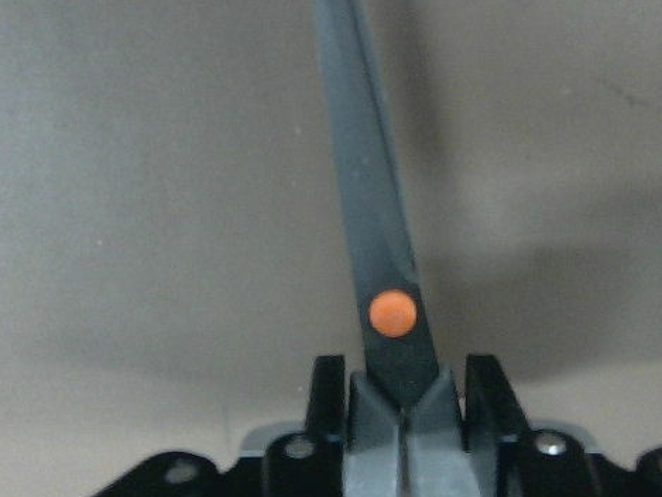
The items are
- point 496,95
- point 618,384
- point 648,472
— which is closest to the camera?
point 648,472

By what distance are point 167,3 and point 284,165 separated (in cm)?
3.9

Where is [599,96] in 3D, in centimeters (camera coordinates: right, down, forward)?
(5.4, -3.1, 13.0)

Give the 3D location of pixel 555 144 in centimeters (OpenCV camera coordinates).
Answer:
(4.6, -2.1, 13.3)

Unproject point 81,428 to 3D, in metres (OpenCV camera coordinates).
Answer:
(-0.059, 0.043, 0.160)

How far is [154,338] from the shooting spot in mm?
152

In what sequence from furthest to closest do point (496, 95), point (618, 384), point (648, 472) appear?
1. point (618, 384)
2. point (496, 95)
3. point (648, 472)

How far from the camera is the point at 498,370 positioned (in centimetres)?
14.6

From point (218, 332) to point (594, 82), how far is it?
0.096 metres

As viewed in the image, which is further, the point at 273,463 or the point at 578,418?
the point at 578,418

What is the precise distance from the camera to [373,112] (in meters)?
0.127

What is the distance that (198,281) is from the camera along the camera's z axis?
0.482 feet

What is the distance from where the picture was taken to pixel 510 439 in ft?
0.382

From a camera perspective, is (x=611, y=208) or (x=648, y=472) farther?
(x=611, y=208)

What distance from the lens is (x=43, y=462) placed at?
163 millimetres

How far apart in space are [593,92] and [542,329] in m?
0.053

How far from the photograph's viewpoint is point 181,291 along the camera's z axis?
0.485 ft

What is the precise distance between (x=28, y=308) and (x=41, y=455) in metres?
0.038

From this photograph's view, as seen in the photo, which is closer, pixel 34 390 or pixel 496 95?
pixel 496 95

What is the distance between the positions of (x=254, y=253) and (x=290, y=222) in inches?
0.41

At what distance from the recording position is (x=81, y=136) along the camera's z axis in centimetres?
13.9

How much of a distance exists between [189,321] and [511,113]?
83 millimetres

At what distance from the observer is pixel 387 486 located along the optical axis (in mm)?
138
